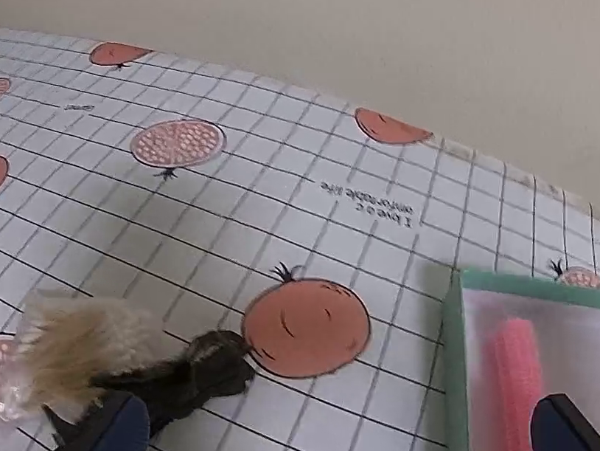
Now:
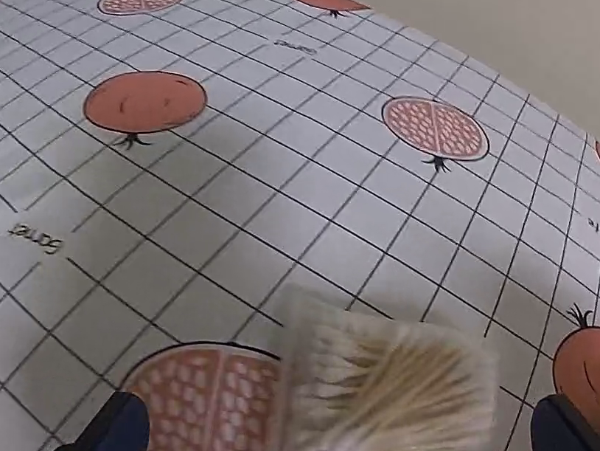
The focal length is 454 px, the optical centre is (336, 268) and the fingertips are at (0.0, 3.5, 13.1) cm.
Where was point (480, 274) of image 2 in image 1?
[182, 255]
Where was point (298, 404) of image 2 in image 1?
[14, 360]
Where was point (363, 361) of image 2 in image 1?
[47, 327]
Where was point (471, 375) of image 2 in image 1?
[109, 326]
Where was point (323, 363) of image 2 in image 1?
[24, 332]
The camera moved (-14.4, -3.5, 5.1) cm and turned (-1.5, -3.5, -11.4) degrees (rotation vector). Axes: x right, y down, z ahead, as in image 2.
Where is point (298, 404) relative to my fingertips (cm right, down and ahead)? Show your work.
In image 1: (14, 360)
Lens distortion: too large to triangulate
Depth ≈ 14.4 cm
Right of the camera ≈ -1.3 cm
Down from the camera ≈ 4.5 cm
From the fingertips = (right, down, depth) − fingertips = (-1.3, 4.5, 14.4) − (0.0, 3.5, 13.1) = (-1.3, 1.0, 1.3) cm
Between the fingers? maybe
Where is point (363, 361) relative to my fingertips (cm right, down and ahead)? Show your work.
In image 1: (47, 327)
Lens distortion: too large to triangulate
Depth ≈ 15.0 cm
Right of the camera = (x − centre x) × depth / focal length = (363 − 336) × 15.0 / 454 = 0.9 cm
Down from the camera = (y − centre y) × depth / focal length = (361 − 268) × 15.0 / 454 = 3.1 cm
From the fingertips = (right, down, depth) − fingertips = (0.9, 3.1, 15.0) − (0.0, 3.5, 13.1) = (0.9, -0.4, 1.9) cm
Between the fingers? no
